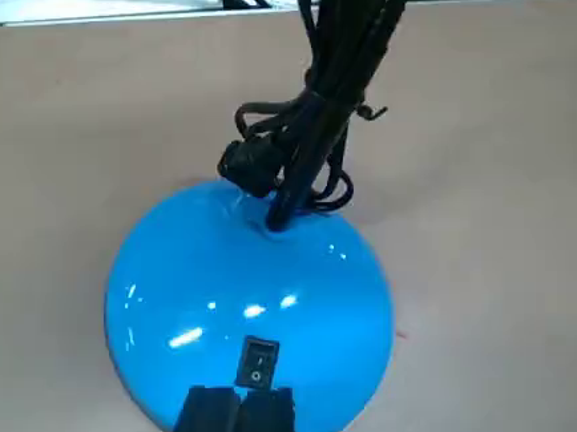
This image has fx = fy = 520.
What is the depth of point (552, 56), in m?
0.404
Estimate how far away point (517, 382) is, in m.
0.271
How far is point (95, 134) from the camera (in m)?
0.277
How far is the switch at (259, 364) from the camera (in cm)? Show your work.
Actual size ≈ 1.5 cm
Edge pixels: (239, 360), (274, 367)
Apparent size = √((274 − 239)² + (367 − 360)²) = 36 px
Depth = focal length × actual size / apparent size = 520 × 1.5 / 36 = 21.7 cm
